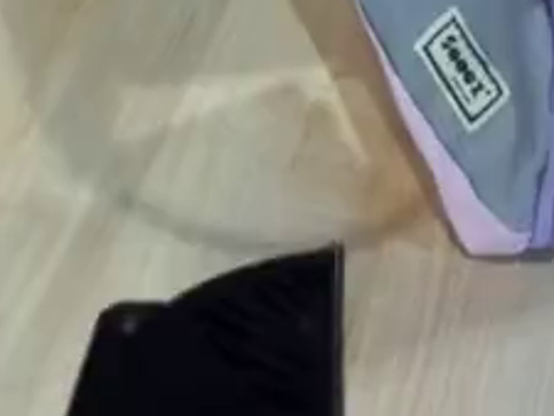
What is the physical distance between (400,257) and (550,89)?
0.289 feet

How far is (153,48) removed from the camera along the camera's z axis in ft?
1.195

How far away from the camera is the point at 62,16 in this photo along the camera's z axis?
0.372 meters

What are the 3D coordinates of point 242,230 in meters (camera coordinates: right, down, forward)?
(-0.012, 0.008, 0.330)

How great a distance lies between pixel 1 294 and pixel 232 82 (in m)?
0.117

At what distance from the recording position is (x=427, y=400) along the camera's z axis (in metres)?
0.303

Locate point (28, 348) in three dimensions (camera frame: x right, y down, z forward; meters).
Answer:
(-0.084, 0.048, 0.315)

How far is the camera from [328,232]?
32.9cm

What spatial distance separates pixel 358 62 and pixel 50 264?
0.462 ft

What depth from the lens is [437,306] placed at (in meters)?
0.316

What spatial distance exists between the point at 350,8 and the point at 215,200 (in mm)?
102

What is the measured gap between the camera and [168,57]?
36.2cm

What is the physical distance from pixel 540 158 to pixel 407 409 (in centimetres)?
9.6

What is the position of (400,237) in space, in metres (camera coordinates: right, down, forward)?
(0.046, 0.011, 0.327)

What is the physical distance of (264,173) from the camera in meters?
0.339

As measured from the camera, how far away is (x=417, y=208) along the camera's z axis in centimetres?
33.1

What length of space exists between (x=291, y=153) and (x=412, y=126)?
5.1 centimetres

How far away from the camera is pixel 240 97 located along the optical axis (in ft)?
1.159
